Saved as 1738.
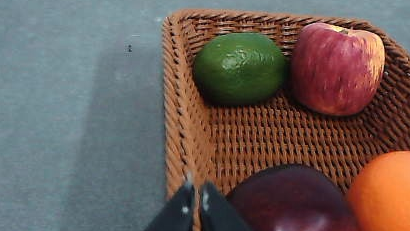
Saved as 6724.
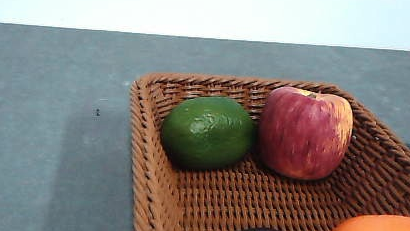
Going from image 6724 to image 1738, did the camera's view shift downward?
yes
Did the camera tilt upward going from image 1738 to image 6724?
yes
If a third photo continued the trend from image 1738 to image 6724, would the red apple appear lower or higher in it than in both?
lower
